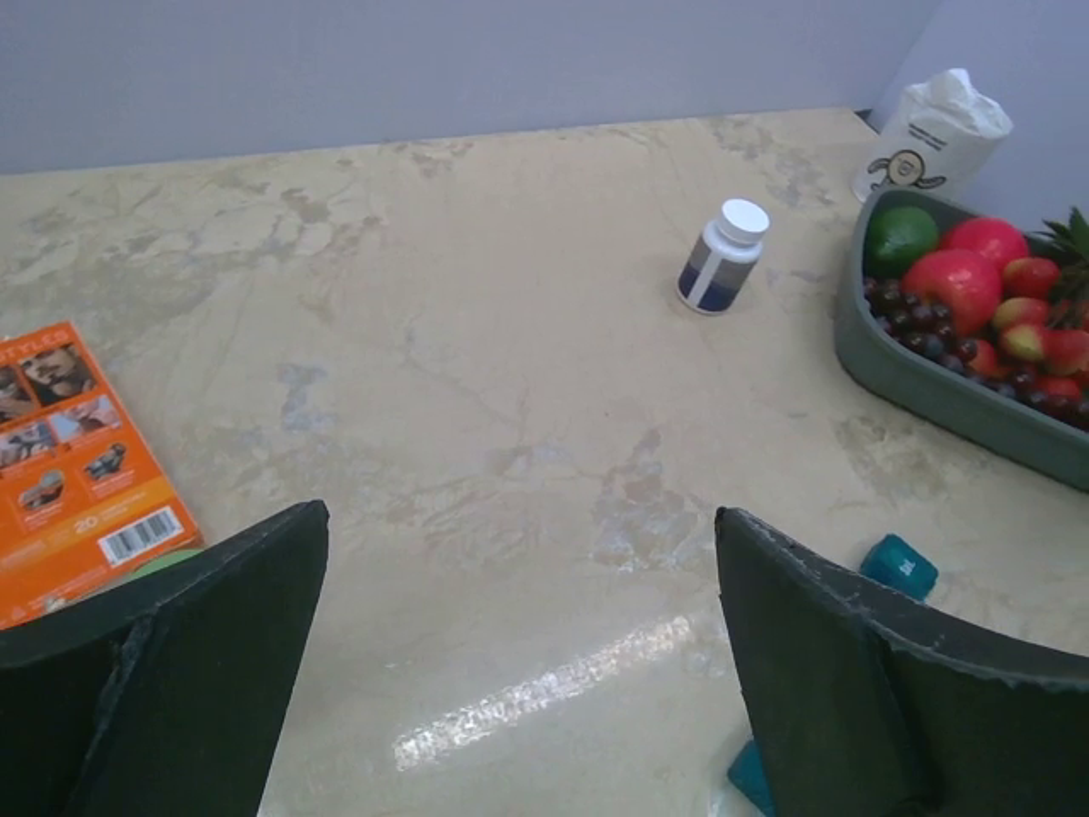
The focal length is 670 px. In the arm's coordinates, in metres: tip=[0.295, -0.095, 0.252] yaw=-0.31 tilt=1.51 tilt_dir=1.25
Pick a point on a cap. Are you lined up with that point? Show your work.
Cap: pixel (742, 220)
Spot straight below the gripper: (451, 749)
Offset right in the image ~ 0.182 m
Offset up in the image ~ 0.352 m
Image right, in the arm's axes = (cos(yaw), sin(yaw)) = (cos(-0.31), sin(-0.31)) = (0.952, -0.305)
Image up, in the arm's axes = (-sin(yaw), cos(yaw)) = (0.305, 0.952)
Move = offset right * image right + offset up * image up = 0.182 * (0.952, -0.305) + 0.352 * (0.305, 0.952) = (0.281, 0.280) m
Goal = tip + move = (0.295, -0.095) + (0.281, 0.280) = (0.576, 0.185) m
Length of the move = sqrt(0.281**2 + 0.280**2) = 0.397 m
Lined up (within 0.02 m)? 0.397 >= 0.02, so no
